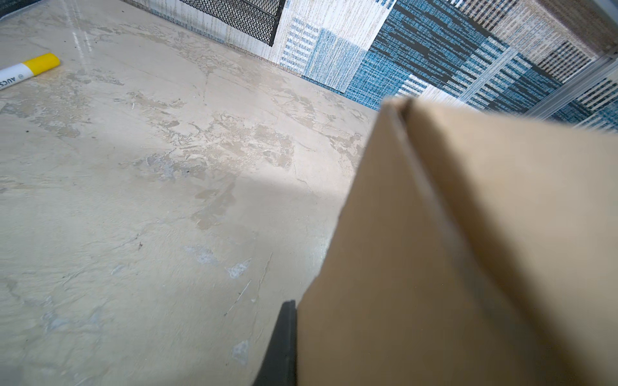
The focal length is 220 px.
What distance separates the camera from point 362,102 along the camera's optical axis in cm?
64.3

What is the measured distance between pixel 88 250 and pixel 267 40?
0.384m

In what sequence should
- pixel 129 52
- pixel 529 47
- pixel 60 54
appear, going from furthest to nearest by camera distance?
1. pixel 529 47
2. pixel 129 52
3. pixel 60 54

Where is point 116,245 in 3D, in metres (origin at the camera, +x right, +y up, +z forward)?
(-0.173, -0.054, 0.208)

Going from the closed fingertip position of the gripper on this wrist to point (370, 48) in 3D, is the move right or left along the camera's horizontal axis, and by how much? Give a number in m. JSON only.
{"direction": "right", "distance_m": 0.187}

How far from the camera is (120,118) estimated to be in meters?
0.284

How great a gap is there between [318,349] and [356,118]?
54.6 centimetres

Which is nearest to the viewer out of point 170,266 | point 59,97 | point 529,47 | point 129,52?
point 170,266

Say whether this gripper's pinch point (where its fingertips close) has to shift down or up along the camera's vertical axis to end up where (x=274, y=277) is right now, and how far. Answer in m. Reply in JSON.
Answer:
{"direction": "down", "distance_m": 0.048}

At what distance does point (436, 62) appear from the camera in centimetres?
56.6

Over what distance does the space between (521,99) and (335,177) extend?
68.8cm

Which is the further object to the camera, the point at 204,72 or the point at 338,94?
the point at 338,94

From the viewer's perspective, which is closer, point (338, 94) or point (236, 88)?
point (236, 88)

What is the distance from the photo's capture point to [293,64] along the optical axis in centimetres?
55.9

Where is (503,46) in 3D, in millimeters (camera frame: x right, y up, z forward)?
(517, 325, 537)

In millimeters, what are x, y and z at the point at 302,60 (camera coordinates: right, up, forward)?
(14, 302, 555)

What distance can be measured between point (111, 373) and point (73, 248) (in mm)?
105

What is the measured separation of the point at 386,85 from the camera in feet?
1.995

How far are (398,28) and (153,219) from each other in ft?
2.018

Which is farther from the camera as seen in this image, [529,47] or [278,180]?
[529,47]

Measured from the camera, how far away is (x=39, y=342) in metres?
0.158

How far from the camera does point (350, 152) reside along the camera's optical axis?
0.452 metres

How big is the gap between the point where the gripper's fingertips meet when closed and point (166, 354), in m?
0.160

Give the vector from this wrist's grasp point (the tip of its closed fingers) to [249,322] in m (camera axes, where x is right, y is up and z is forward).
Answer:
(-0.046, -0.077, 0.122)

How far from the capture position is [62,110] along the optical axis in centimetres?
25.9

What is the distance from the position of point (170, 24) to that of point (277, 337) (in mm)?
583

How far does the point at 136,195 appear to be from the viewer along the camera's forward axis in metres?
0.240
